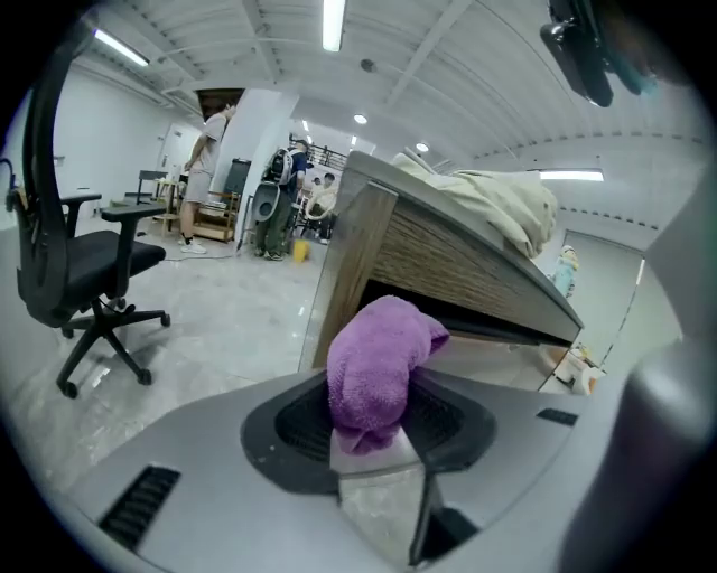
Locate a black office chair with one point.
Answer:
(80, 263)

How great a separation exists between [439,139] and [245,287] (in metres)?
3.595

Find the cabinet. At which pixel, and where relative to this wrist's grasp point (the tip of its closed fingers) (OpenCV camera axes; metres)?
(381,229), offset (0.004, -0.085, -0.016)

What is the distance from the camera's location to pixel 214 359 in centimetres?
61.0

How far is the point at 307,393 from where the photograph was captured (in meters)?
0.067

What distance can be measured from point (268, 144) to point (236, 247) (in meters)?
1.612

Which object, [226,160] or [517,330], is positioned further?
[226,160]

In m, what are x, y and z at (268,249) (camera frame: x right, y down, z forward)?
(-1.212, -0.468, 2.034)

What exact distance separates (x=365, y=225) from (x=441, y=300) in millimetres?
80

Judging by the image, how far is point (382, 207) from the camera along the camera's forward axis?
3.52 inches

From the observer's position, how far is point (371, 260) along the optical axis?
0.324 ft

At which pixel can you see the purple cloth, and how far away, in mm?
[375, 362], 74 mm

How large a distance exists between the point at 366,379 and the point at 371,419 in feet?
0.077

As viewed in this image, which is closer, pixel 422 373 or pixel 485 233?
pixel 422 373

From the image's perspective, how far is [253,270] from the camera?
5.342 ft

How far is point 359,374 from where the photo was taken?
0.242 feet

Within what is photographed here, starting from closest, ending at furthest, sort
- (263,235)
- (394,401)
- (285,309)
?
(394,401) → (285,309) → (263,235)

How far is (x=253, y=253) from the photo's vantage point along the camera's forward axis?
2.037 m

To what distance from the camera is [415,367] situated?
82 mm

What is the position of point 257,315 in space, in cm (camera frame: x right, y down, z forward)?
(-70.1, 20.6, 103.2)
